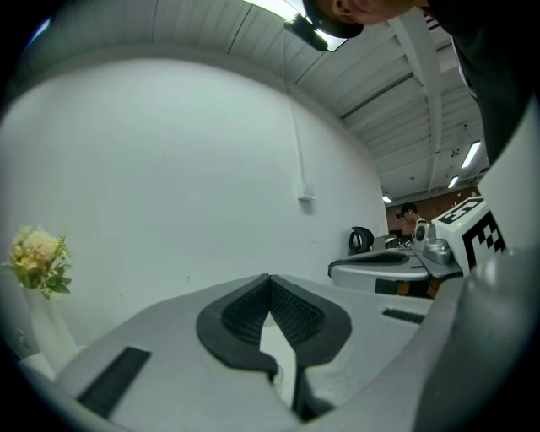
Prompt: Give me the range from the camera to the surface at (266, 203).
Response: Roughly 530 mm.

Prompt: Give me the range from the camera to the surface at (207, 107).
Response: Roughly 464 mm.

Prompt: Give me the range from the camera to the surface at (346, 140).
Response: Roughly 1251 mm.

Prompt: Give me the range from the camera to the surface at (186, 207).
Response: Roughly 375 mm.

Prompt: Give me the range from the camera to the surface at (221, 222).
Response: Roughly 425 mm.

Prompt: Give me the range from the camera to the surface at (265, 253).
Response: Roughly 484 mm.

